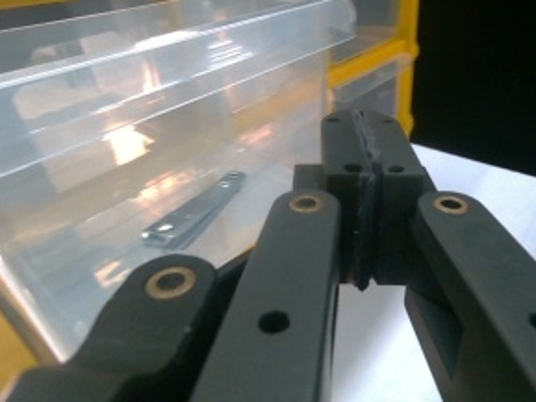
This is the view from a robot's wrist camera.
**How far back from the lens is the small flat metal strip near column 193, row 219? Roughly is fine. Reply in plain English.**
The small flat metal strip near column 193, row 219 sits 24 cm from the camera.

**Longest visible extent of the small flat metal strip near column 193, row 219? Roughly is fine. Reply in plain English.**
The object referred to as the small flat metal strip near column 193, row 219 is roughly 7 cm long.

